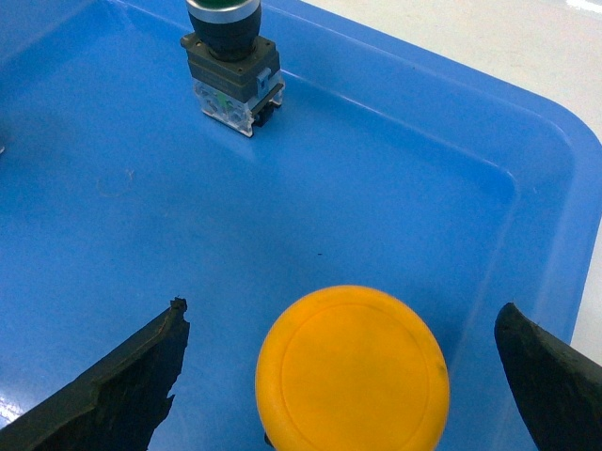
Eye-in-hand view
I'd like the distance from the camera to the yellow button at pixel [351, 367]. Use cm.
about 7 cm
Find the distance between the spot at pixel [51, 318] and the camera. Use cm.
about 15 cm
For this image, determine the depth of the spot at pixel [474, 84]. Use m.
about 0.17 m
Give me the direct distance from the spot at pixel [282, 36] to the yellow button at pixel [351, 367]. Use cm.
about 19 cm
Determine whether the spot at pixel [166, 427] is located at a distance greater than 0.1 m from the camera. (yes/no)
yes
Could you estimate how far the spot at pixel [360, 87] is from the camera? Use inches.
about 8 in
